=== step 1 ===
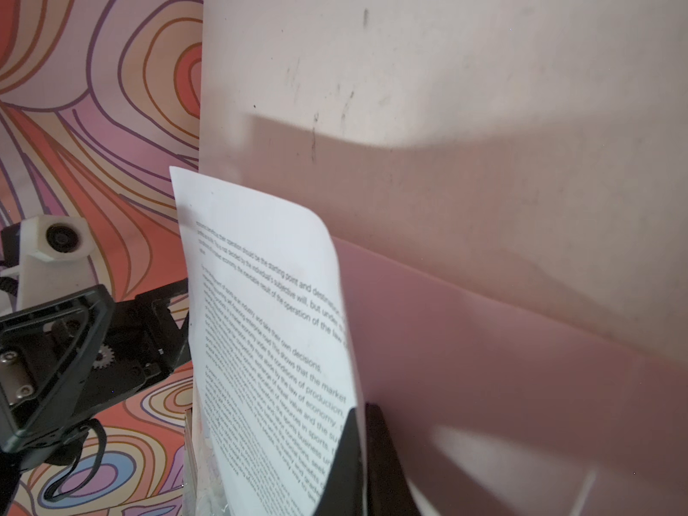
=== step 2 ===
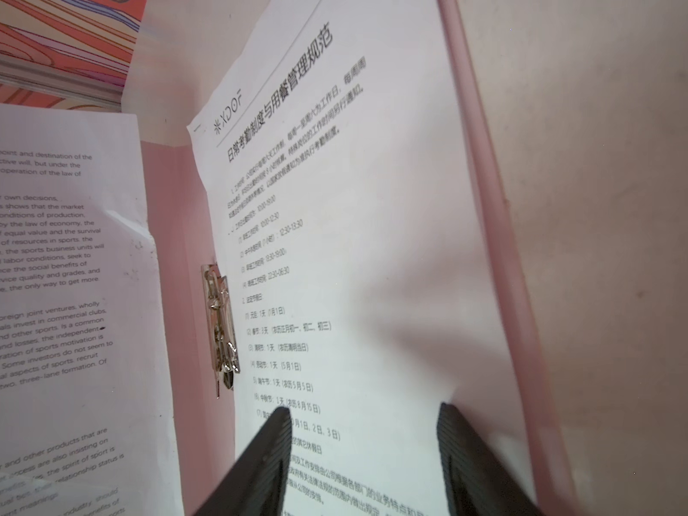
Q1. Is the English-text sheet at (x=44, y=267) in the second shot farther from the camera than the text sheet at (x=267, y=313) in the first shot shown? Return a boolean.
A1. True

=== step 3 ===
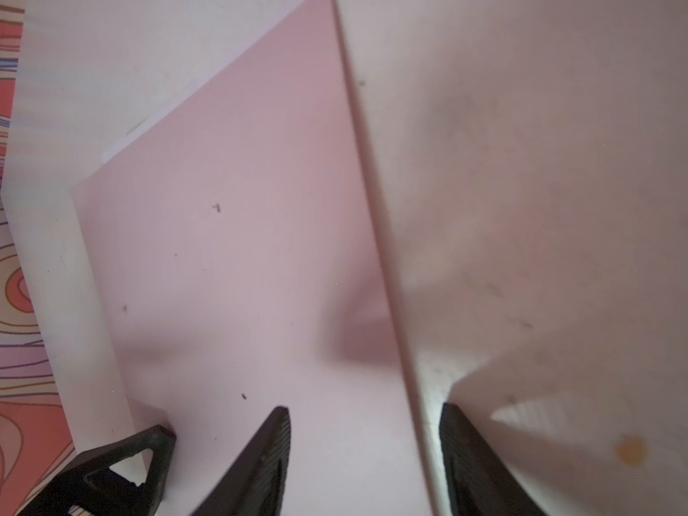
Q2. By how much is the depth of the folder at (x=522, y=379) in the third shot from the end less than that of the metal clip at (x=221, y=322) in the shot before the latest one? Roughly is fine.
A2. 16cm

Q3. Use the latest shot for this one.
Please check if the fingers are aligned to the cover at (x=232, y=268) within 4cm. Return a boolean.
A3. False

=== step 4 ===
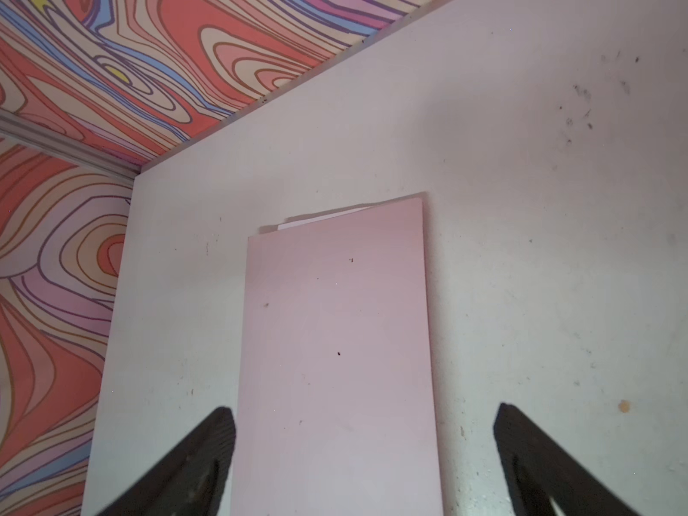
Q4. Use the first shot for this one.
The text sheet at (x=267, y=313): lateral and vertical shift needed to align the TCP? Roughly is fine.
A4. Left 4cm, then up 0cm

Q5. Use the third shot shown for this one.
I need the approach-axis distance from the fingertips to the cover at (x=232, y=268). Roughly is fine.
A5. 6cm

